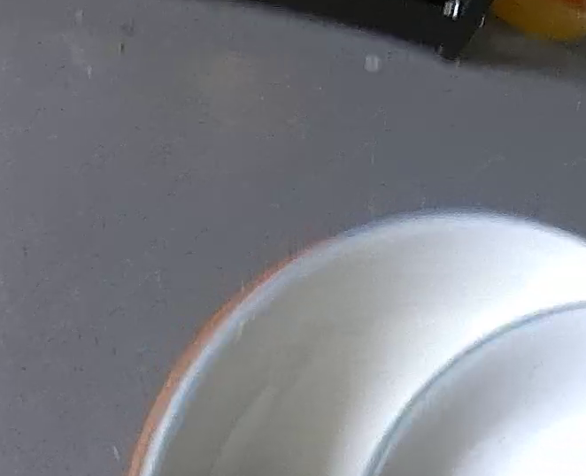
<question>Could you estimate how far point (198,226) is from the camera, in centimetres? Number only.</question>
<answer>21.6</answer>
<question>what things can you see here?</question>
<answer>a round white dish with an orange-brown outer edge on a grey surface, plus part of something black and something orange-yellow at the top.</answer>
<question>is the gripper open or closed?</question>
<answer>can't tell, no clear view of it</answer>
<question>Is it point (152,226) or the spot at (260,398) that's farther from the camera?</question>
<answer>point (152,226)</answer>
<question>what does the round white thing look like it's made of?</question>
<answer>glazed ceramic, by the look of it</answer>
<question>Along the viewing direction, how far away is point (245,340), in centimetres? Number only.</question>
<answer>15.3</answer>
